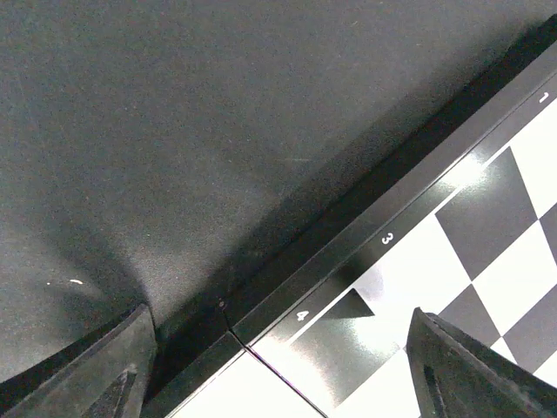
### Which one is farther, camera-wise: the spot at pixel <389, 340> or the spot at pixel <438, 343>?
The spot at pixel <389, 340>.

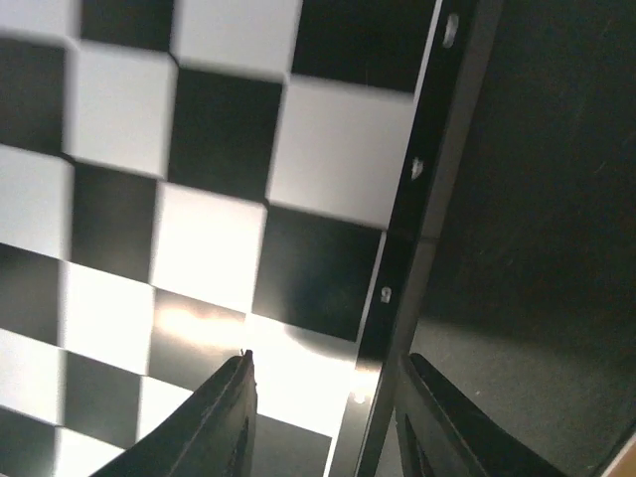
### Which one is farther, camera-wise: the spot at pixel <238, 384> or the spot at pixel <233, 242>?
The spot at pixel <233, 242>.

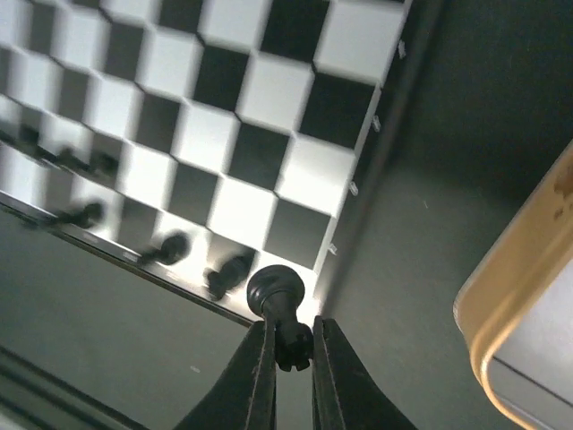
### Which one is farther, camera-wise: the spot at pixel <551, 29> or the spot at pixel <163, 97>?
The spot at pixel <163, 97>.

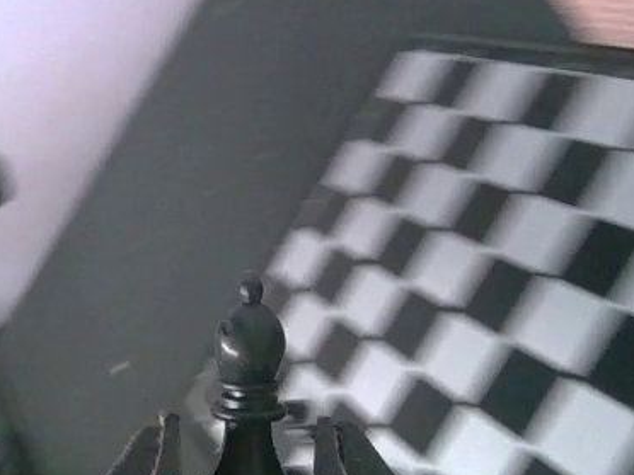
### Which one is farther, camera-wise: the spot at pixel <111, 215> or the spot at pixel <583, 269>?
The spot at pixel <111, 215>.

